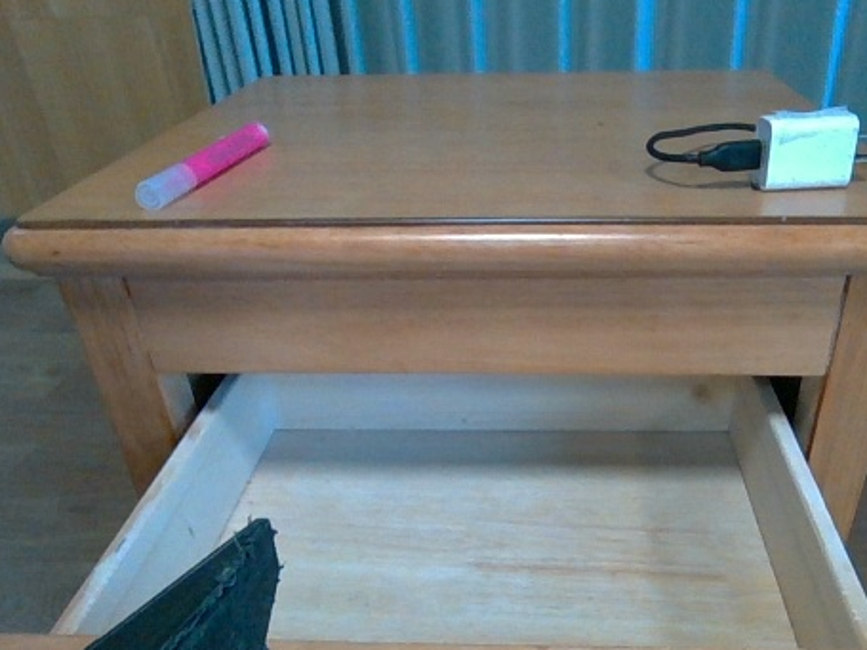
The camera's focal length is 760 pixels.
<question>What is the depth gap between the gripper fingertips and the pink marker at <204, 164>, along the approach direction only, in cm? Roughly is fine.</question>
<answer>35 cm</answer>
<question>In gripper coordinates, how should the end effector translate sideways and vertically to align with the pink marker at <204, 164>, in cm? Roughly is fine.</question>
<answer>left by 18 cm, down by 4 cm</answer>
